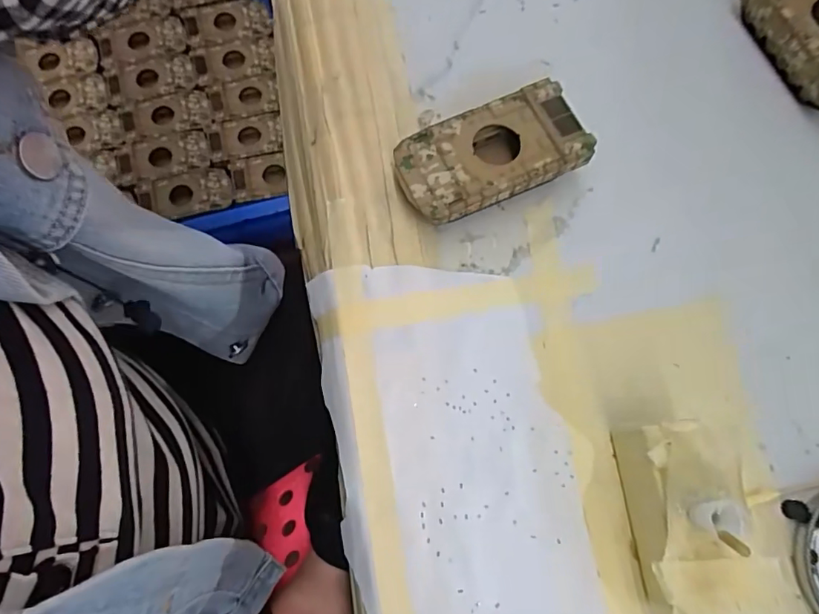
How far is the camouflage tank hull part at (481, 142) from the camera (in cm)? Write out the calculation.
Edges: (400, 191), (576, 117)
Real size ≈ 10.3 cm
Size in pixels = √((576 − 400)² + (191 − 117)²) = 191 px
Focal length ≈ 510 px
Distance from the camera = focal length × real size / size in pixels = 510 × 10.3 / 191 = 27.5 cm
